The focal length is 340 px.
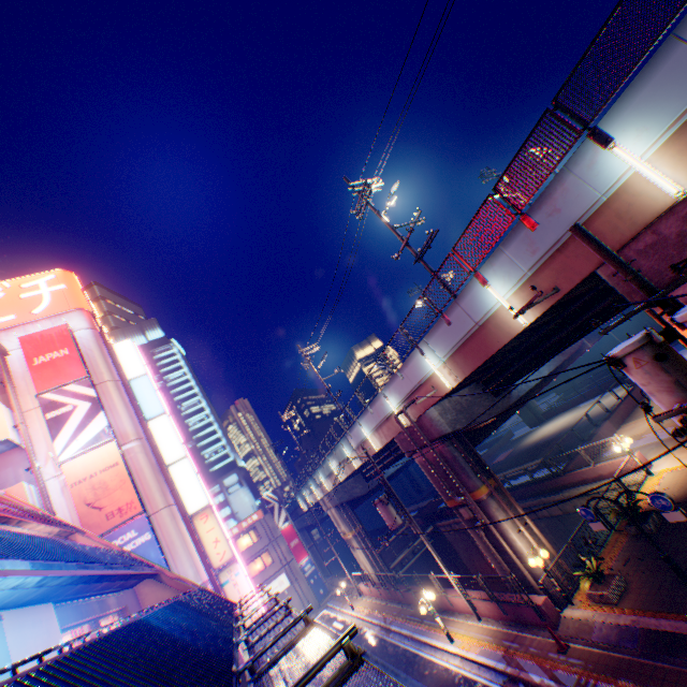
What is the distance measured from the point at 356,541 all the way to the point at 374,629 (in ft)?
30.1

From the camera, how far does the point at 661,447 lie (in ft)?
64.6

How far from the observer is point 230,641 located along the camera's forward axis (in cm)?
668

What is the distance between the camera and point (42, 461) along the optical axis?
1906cm

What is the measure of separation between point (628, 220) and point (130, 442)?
25.0 metres

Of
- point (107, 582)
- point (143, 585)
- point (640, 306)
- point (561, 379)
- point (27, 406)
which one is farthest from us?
point (561, 379)

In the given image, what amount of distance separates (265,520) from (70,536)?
31560mm

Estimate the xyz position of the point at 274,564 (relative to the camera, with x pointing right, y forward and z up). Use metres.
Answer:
(-8.13, 40.34, -25.91)

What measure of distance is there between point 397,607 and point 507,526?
14.5 meters

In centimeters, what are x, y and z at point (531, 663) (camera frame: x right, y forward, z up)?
(678, 1237, -1154)

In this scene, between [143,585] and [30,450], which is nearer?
[143,585]

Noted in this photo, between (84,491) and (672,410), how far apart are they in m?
23.6

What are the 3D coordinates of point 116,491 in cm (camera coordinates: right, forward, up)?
(-1218, 1842, -792)

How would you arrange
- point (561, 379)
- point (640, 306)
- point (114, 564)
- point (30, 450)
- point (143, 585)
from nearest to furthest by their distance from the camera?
point (640, 306)
point (114, 564)
point (143, 585)
point (30, 450)
point (561, 379)

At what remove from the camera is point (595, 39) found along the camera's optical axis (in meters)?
7.67

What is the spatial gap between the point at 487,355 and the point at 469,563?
1261 inches

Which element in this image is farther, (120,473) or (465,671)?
(120,473)

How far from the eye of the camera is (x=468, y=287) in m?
12.9

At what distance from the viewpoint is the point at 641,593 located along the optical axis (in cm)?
1173

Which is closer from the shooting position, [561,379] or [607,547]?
[607,547]

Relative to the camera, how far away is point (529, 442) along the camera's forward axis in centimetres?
4172

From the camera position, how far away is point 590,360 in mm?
50000

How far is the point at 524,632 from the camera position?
45.9 feet
